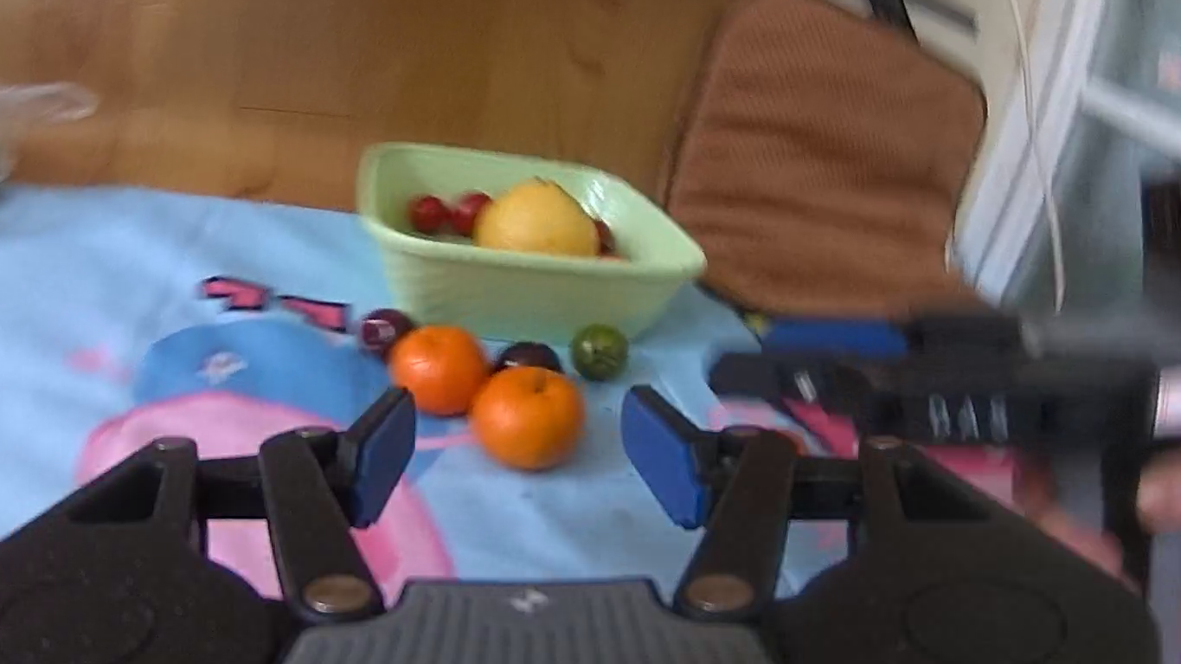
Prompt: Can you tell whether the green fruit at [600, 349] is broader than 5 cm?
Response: no

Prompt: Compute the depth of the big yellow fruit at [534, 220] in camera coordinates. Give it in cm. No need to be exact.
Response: approx. 33 cm

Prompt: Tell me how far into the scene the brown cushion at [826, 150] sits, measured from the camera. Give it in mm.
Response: approx. 514 mm

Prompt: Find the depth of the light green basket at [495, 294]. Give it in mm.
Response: approx. 289 mm

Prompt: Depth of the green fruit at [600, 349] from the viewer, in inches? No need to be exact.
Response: approx. 11 in

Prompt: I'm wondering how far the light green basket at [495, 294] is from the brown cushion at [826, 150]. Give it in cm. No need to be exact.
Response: approx. 37 cm

